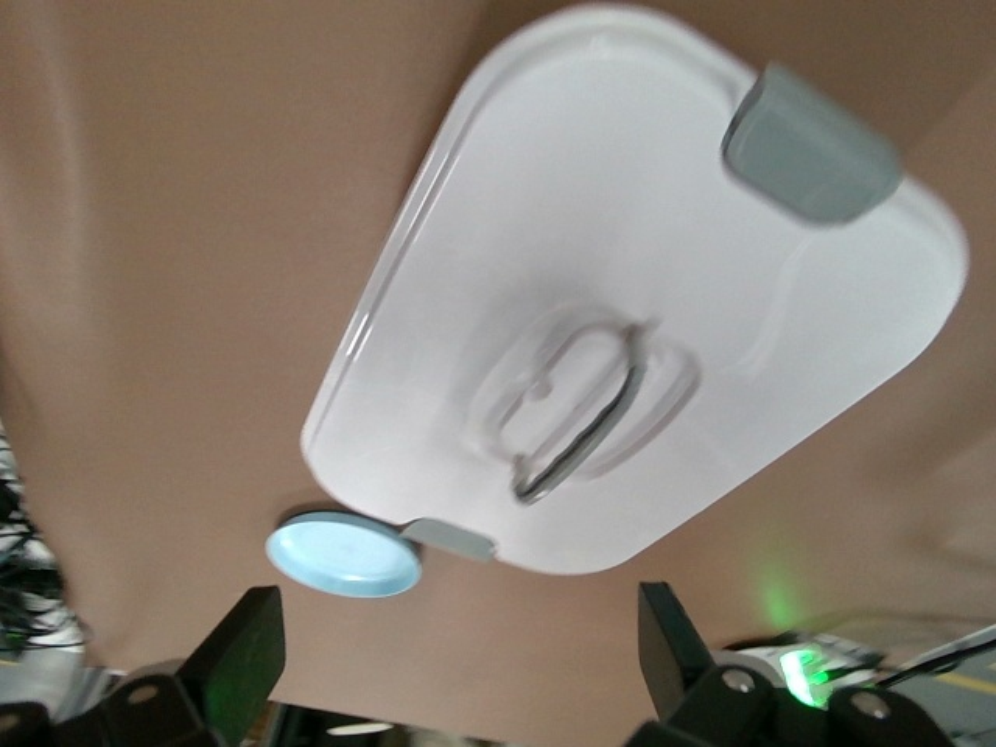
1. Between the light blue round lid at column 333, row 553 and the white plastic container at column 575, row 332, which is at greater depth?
The light blue round lid
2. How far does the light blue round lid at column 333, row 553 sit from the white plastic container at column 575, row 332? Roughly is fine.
Around 55 centimetres
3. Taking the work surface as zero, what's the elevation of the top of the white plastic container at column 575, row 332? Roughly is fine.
Around 18 centimetres
